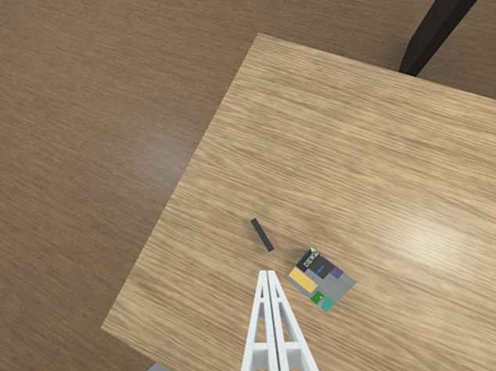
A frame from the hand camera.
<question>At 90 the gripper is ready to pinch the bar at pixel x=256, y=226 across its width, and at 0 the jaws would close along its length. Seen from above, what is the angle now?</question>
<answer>60°</answer>
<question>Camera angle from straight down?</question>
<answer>17°</answer>
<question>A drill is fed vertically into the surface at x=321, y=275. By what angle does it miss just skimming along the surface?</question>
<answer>56°</answer>
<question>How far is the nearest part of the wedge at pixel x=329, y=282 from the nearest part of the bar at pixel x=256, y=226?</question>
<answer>4.4cm</answer>
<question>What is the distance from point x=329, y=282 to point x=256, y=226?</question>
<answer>14.5cm</answer>
